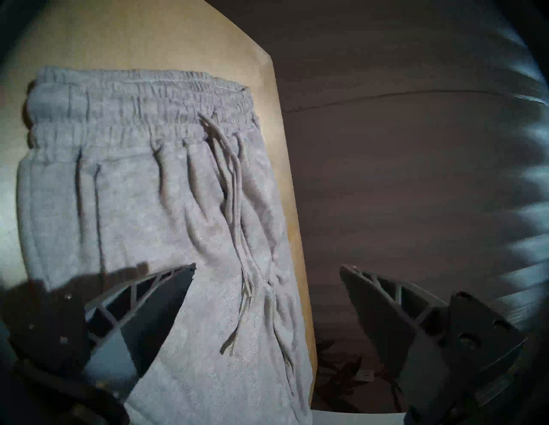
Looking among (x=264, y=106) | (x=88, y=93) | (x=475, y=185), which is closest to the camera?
(x=88, y=93)

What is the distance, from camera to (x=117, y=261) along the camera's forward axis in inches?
4.55

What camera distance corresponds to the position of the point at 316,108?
37.50 inches

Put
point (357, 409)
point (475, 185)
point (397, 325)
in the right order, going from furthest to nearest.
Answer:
point (357, 409), point (475, 185), point (397, 325)

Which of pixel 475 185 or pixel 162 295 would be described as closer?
pixel 162 295

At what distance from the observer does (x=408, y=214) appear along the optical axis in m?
1.021

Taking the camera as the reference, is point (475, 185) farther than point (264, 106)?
Yes

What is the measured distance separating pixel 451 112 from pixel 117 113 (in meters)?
1.206

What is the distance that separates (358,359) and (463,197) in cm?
118.5

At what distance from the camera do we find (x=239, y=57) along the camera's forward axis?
1.047 feet

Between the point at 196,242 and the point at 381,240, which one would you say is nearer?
the point at 196,242

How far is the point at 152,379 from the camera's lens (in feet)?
0.403

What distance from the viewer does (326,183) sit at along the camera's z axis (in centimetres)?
107.5

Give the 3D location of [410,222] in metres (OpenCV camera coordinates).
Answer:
(0.731, 0.059, 1.033)

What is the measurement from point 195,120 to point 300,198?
3.223ft

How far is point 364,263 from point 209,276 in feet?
3.875

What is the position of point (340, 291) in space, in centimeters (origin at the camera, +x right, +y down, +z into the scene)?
(44.6, 51.8, 130.8)

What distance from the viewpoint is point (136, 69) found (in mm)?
130

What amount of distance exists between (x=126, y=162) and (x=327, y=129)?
99.3 cm

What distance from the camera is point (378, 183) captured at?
3.302ft

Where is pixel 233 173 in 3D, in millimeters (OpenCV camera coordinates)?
(-43, -43, 238)

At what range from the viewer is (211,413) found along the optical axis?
17.8cm

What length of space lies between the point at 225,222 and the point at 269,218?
0.107 metres
